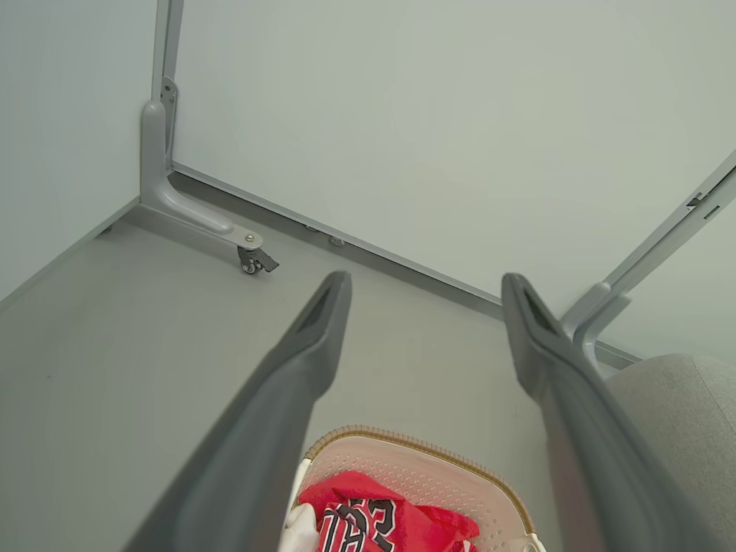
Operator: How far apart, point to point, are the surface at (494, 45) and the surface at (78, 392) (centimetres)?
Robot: 77.2 centimetres
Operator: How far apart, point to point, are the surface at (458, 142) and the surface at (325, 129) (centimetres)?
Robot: 24.2 centimetres
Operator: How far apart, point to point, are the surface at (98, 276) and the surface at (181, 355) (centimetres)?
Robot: 19.9 centimetres
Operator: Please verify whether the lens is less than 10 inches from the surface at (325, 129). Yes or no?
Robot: no
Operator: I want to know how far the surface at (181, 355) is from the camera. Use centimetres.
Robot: 60.5 centimetres
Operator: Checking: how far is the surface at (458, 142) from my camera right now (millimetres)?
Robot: 661 millimetres
